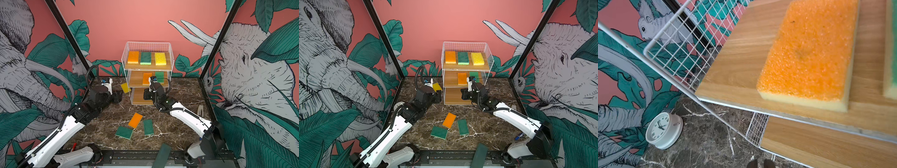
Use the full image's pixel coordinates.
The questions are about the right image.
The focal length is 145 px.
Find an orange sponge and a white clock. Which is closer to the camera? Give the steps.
Orange sponge: at (809, 47), depth ≈ 12.3 cm
White clock: at (664, 130), depth ≈ 48.7 cm
Depths: 12.3 < 48.7
Closer to the camera: orange sponge
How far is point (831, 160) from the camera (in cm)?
29.3
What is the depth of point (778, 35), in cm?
14.7
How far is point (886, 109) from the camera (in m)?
0.095
